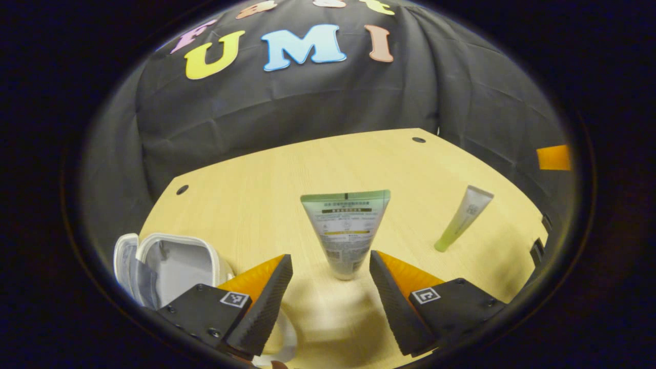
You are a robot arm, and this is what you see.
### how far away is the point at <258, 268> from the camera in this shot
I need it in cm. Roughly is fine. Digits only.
11

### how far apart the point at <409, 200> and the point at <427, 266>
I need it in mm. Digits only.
166

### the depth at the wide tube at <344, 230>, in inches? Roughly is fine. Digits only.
4

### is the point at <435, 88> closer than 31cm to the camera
no

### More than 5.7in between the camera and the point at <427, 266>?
yes

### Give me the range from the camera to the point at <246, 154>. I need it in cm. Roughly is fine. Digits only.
79

